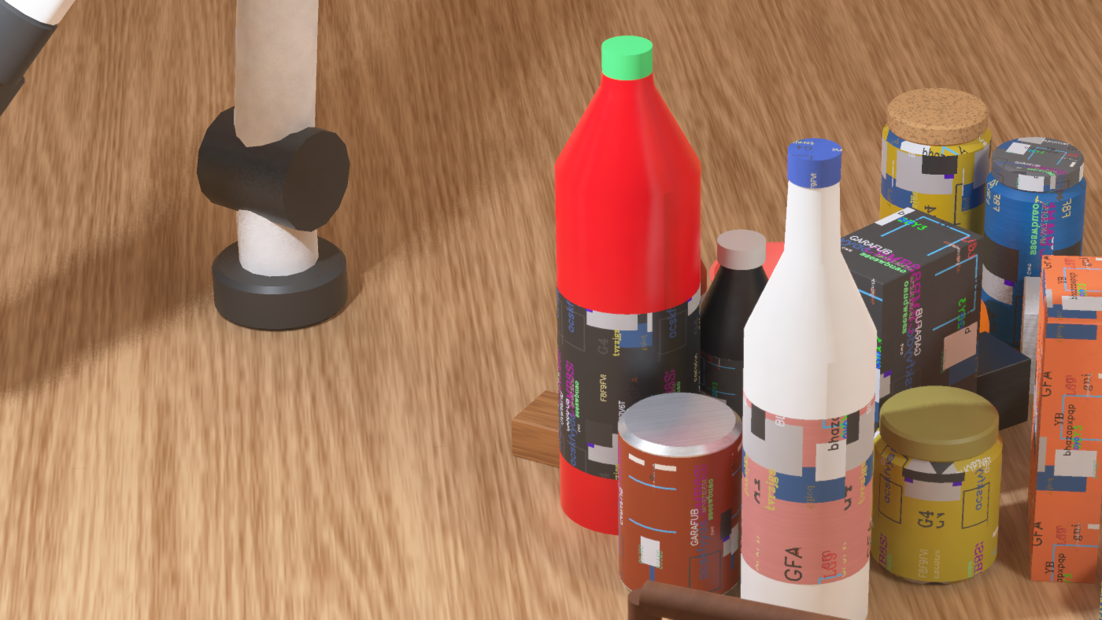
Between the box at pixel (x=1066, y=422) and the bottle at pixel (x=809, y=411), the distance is 0.17 meters.
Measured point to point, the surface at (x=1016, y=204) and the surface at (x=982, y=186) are 0.06 meters apart.
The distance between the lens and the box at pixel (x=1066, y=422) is 1.93 meters.
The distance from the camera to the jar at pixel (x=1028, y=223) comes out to 2.20 meters.
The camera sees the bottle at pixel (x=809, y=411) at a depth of 1.85 meters.
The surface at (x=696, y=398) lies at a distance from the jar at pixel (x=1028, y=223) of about 0.35 meters.
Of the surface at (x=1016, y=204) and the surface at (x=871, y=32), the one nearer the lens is the surface at (x=1016, y=204).
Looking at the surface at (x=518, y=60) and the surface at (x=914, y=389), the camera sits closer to the surface at (x=914, y=389).
